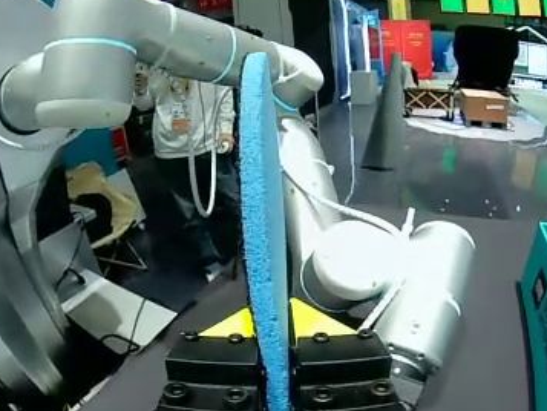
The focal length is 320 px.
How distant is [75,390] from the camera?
63.6 centimetres

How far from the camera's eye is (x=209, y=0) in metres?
5.86

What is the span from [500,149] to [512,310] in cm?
431.7

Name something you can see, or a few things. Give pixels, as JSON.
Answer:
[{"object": "insole", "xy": [264, 293]}]

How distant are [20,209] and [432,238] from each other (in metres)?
0.73

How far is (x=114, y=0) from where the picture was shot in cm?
28.1

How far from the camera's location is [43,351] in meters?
0.56

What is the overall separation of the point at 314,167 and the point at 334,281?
21.9cm

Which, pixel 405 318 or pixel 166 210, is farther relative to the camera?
pixel 166 210

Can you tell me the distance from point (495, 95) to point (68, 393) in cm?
599.1

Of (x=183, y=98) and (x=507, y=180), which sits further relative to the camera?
(x=507, y=180)

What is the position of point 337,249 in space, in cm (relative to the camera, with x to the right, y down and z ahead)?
(7.6, 5.2, 37.9)

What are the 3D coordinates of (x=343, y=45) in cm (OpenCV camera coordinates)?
(147.7, -334.0, 610.7)

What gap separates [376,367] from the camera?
77 mm

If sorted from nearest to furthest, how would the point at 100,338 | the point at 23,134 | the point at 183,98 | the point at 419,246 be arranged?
1. the point at 419,246
2. the point at 23,134
3. the point at 100,338
4. the point at 183,98

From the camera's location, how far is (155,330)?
2.692ft

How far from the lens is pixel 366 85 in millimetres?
6428

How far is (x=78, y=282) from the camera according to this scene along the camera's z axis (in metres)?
1.03
